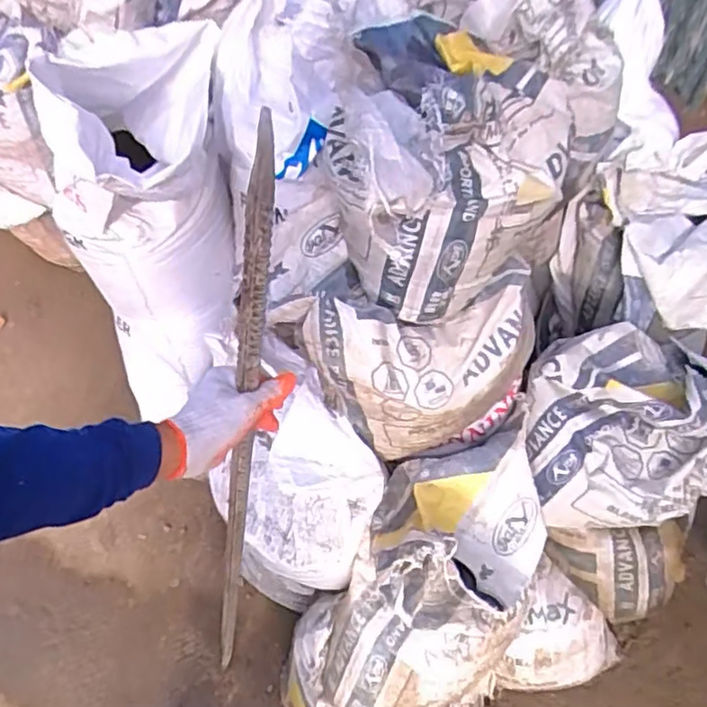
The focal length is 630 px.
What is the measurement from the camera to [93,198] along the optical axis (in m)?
0.910

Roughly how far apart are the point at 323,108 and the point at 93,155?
0.280m

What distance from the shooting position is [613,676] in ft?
4.110

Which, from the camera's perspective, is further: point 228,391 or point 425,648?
point 425,648

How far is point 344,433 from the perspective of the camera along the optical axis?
38.19 inches

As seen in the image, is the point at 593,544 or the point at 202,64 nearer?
the point at 202,64

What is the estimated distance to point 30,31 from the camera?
1484 millimetres

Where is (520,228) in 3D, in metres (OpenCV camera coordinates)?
(0.207, -0.155, 0.779)

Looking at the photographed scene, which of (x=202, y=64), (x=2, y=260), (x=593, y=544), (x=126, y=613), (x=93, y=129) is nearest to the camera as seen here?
(x=93, y=129)

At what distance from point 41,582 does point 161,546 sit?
25.9 cm

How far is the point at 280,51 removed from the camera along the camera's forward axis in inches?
32.59

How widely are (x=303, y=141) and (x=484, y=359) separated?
0.377 meters

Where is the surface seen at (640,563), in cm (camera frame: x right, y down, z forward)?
(46.5, 34.0, 101.7)

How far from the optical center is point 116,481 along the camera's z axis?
54.4 cm

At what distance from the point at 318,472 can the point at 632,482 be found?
46.8 centimetres

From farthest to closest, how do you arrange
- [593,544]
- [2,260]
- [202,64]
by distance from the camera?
[2,260], [593,544], [202,64]

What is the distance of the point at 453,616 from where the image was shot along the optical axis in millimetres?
851

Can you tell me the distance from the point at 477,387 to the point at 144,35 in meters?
0.657

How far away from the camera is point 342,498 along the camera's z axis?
3.166 feet

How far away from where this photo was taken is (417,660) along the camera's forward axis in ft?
2.919

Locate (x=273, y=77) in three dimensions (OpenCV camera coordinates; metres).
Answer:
(-0.105, -0.364, 0.829)

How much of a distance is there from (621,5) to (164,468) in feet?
3.517

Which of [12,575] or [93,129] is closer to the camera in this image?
[93,129]
